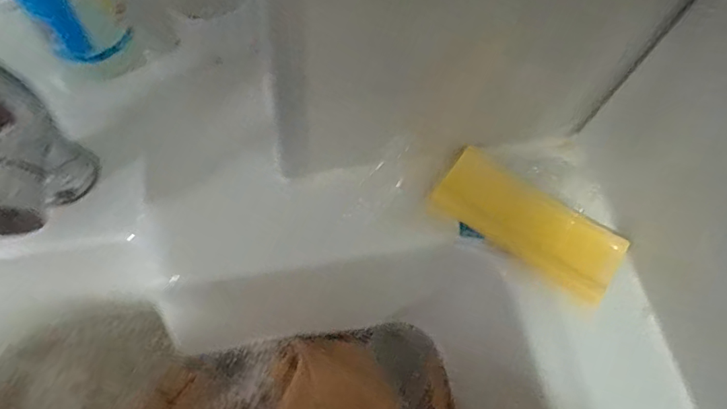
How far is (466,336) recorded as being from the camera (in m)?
0.48

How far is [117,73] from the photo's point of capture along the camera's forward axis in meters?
0.38

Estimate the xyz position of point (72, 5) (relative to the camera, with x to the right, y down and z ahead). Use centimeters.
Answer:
(-18.2, -12.5, 31.5)

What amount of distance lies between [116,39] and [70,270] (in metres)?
0.17

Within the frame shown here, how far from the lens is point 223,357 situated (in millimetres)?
454

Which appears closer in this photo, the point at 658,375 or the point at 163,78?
the point at 658,375

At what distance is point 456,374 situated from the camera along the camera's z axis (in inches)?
18.65

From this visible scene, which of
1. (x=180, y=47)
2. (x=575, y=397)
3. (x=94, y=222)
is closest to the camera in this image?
(x=575, y=397)

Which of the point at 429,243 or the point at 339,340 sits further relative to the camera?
the point at 339,340

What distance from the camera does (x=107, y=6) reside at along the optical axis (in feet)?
1.13

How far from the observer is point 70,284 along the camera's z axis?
0.38 meters

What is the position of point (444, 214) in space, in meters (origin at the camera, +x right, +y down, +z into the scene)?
(0.058, 0.008, 0.363)

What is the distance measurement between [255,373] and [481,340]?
0.689ft

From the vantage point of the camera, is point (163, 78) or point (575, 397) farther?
point (163, 78)

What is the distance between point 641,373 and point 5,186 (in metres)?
0.41

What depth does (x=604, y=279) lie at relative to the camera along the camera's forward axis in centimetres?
34.0

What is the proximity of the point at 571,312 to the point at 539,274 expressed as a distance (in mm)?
32

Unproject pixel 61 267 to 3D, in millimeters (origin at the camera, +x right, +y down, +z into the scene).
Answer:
(-221, 46, 370)

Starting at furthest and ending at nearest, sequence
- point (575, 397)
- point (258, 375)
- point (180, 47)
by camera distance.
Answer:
point (258, 375) → point (180, 47) → point (575, 397)

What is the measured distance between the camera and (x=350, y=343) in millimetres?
481

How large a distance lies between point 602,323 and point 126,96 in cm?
37.8

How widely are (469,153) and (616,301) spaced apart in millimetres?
142

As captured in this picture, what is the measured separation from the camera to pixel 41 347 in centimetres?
43.5
